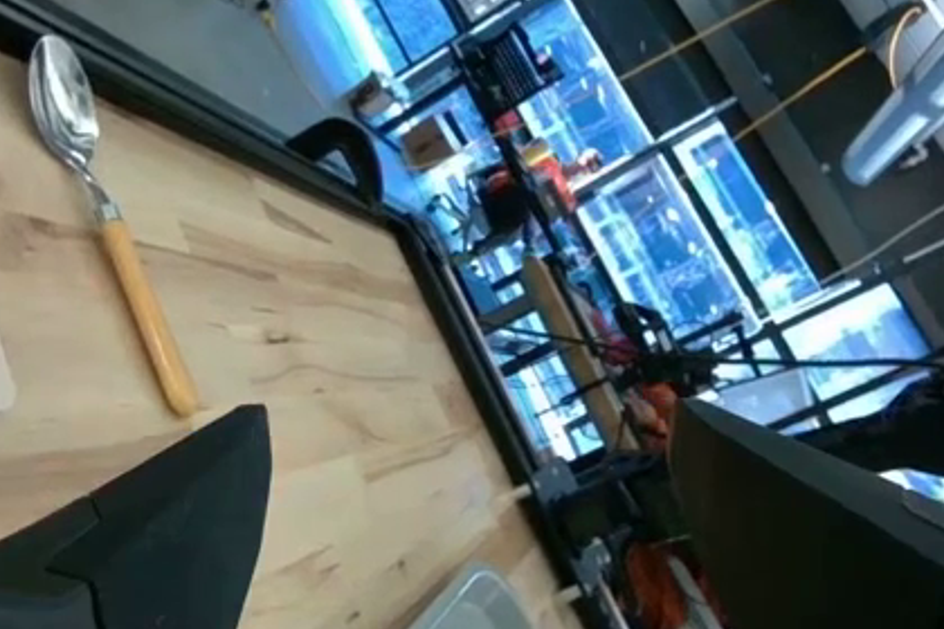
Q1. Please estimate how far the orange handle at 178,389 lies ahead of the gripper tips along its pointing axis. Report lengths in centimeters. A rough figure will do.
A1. 20 cm

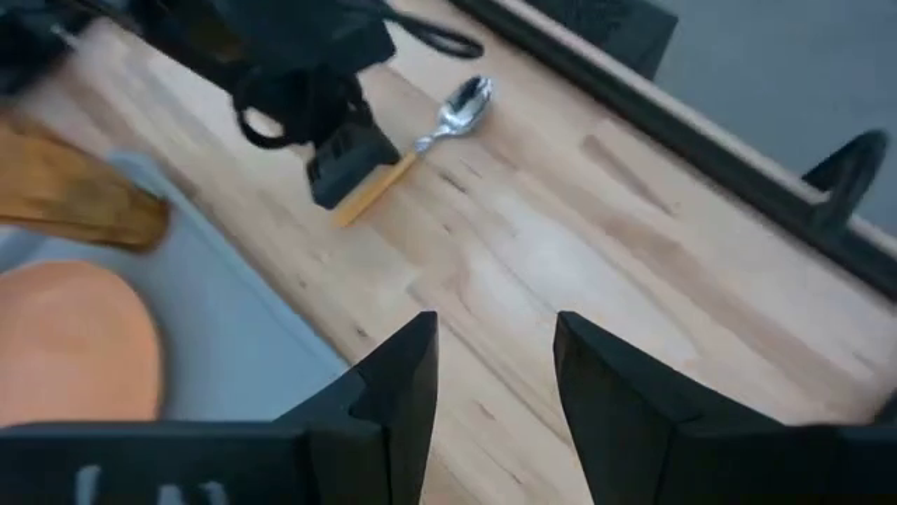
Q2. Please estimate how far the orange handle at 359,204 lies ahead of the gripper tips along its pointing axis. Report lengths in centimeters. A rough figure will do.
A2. 32 cm

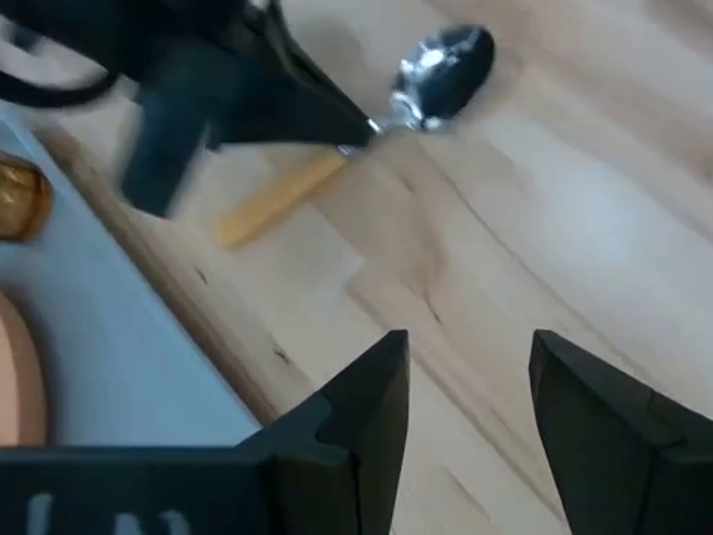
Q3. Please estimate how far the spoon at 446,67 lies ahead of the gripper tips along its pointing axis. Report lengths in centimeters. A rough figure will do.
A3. 17 cm

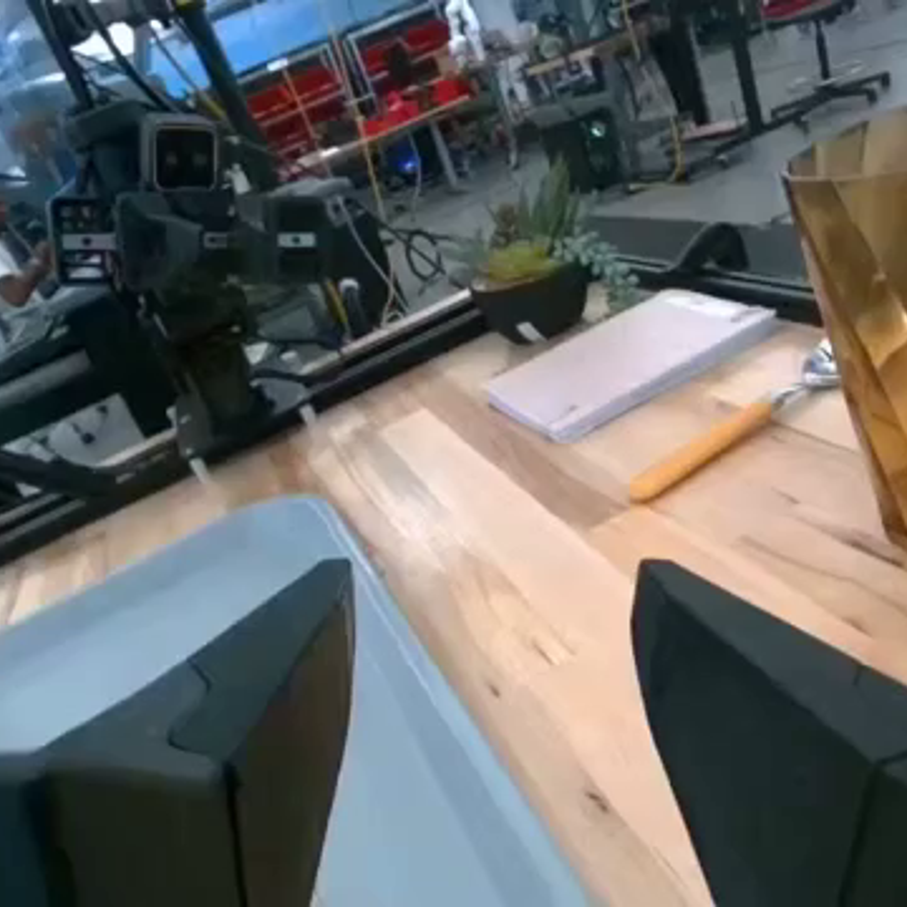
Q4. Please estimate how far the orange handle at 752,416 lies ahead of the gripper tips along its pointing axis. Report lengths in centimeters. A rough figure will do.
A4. 33 cm

